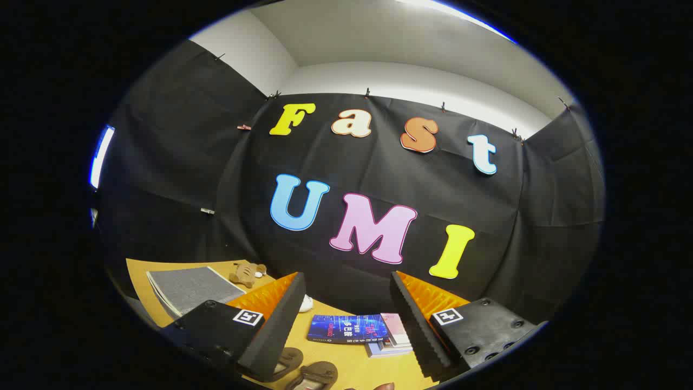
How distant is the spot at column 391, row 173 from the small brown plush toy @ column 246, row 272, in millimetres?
881 millimetres.

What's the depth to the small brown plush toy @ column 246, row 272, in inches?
26 inches.

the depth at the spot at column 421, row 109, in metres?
0.86 metres.

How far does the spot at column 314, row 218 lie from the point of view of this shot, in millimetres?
860 millimetres.

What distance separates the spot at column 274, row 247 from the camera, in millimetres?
885 millimetres.

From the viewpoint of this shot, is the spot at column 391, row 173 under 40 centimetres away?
No.

